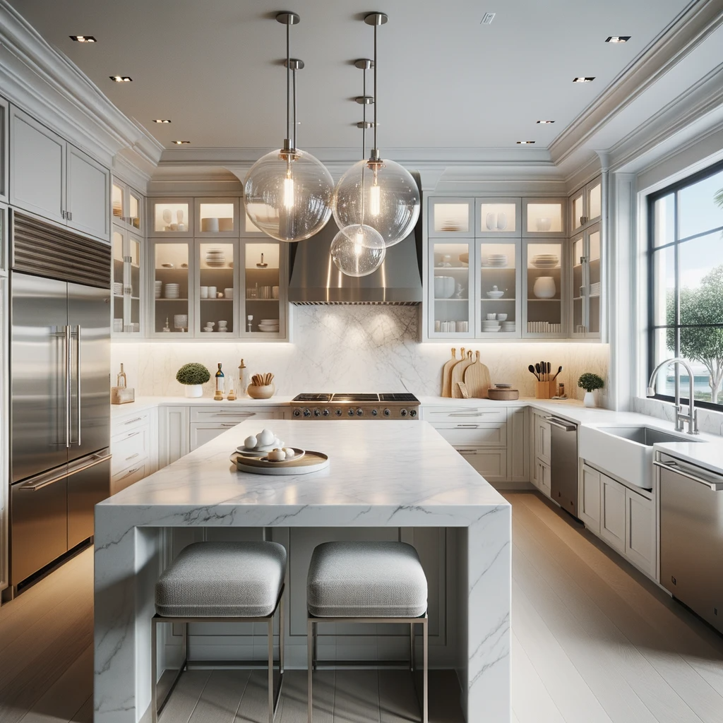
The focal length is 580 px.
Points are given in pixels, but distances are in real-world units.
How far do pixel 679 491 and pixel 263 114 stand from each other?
3523 millimetres

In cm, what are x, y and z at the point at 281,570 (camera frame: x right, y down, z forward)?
(-28, 73, 203)

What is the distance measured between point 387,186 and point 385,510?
1157 mm

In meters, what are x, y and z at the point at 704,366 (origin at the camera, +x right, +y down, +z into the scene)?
(2.23, 0.03, 3.79)

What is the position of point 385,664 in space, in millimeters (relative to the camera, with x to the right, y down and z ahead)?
(99, 1224, 2357)

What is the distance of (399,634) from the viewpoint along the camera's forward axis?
2.38m

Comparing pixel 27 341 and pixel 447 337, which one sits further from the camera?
pixel 447 337

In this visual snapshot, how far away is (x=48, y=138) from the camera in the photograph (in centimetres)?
343

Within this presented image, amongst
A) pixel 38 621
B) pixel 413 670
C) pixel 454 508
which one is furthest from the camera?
pixel 38 621

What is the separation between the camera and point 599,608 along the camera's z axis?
2.96 meters

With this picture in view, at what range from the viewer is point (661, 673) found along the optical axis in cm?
235

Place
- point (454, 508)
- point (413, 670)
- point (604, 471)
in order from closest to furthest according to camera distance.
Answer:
point (454, 508) → point (413, 670) → point (604, 471)

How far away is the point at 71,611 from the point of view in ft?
9.60

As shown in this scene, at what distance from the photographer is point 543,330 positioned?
546 centimetres

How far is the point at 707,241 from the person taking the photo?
148 inches

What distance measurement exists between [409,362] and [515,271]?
1.33m

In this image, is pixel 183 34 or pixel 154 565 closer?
pixel 154 565

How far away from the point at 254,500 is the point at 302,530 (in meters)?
0.52

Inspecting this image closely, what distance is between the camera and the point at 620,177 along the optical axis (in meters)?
4.55

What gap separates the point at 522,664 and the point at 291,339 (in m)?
3.73

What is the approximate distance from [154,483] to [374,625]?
1.05 metres

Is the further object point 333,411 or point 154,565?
point 333,411

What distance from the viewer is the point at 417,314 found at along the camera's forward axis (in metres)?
5.70
